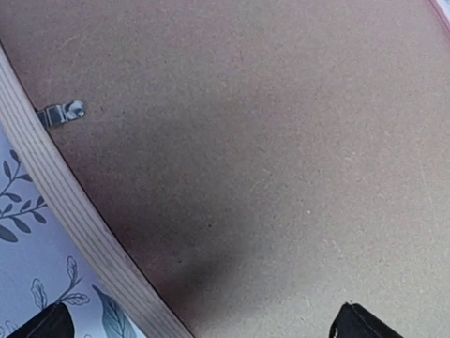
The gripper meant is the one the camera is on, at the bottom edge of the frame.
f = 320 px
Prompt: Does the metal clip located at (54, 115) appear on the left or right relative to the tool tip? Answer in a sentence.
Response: The lateral correction needed for the metal clip located at (54, 115) is to the left.

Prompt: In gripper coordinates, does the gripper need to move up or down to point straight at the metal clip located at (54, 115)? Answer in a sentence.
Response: In the gripper frame, pointing straight at the metal clip located at (54, 115) requires the gripper to move up.

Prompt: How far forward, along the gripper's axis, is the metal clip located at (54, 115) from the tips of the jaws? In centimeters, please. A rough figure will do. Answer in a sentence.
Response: Only counting the approach direction, the metal clip located at (54, 115) is forward of the fingertip plane by 6 cm.

